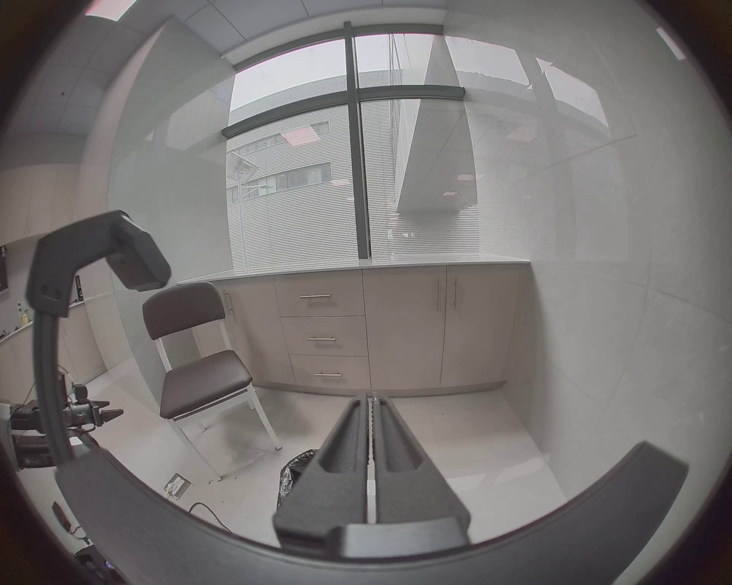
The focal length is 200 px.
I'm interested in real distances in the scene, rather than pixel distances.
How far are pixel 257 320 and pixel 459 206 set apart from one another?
4.869 ft

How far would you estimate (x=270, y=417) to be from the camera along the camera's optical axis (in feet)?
3.13

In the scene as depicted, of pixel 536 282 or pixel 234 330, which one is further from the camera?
pixel 234 330

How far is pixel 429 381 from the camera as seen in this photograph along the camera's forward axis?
0.99 metres

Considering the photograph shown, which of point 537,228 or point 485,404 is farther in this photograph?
point 485,404

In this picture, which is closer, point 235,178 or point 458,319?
point 458,319

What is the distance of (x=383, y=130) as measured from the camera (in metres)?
1.14

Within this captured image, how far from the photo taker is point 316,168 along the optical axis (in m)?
1.29

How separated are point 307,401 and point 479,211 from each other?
171.8 cm

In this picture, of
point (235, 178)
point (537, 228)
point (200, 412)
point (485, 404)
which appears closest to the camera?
point (200, 412)

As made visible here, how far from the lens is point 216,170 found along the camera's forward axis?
125.3cm

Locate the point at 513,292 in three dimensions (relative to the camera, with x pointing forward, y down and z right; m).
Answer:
(0.817, -0.003, 0.716)

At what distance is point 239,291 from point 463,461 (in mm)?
1379

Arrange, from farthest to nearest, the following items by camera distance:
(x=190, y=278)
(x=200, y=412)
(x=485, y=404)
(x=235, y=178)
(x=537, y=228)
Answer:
1. (x=235, y=178)
2. (x=190, y=278)
3. (x=485, y=404)
4. (x=537, y=228)
5. (x=200, y=412)

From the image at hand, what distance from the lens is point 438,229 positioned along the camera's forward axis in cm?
127.1

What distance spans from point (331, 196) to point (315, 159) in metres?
0.33

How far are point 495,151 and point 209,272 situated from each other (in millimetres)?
2142

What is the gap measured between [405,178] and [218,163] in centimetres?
158.4

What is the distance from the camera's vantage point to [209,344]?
43.91 inches

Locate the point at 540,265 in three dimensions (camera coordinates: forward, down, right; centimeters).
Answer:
(68.9, -12.1, 77.0)

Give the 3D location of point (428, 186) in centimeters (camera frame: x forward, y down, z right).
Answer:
(122.7, -73.9, 43.7)

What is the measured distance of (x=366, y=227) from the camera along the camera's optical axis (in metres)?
1.26

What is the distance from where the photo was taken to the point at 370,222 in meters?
1.30
